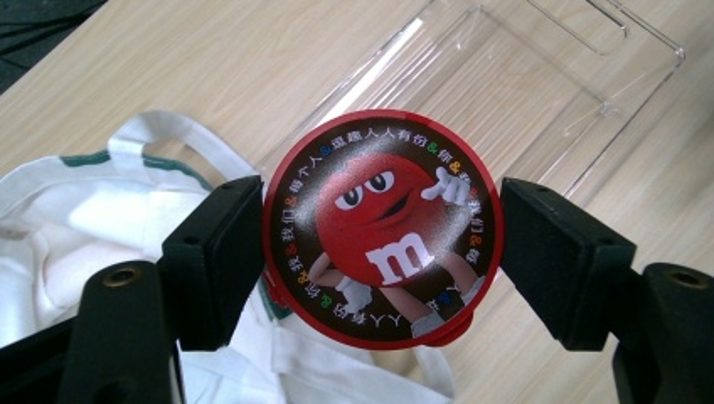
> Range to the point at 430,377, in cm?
27.4 cm
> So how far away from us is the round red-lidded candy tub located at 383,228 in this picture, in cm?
9.7 cm
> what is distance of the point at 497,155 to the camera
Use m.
0.311 m
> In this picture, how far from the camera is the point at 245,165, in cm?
31.7 cm
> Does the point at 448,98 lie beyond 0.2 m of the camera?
yes
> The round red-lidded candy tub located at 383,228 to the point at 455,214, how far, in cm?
2.0 cm
